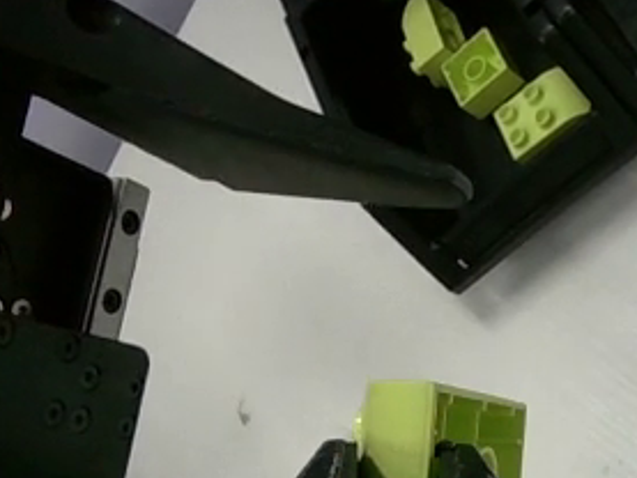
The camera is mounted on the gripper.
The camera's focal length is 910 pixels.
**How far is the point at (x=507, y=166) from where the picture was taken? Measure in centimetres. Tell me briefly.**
Around 46.6 cm.

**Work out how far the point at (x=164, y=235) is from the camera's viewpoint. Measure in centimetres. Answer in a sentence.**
It's 68.6 cm away.

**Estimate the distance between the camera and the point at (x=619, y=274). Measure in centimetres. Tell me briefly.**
Looks like 40.9 cm.

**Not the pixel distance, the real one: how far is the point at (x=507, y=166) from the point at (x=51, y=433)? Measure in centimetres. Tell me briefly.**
Just about 31.7 cm.

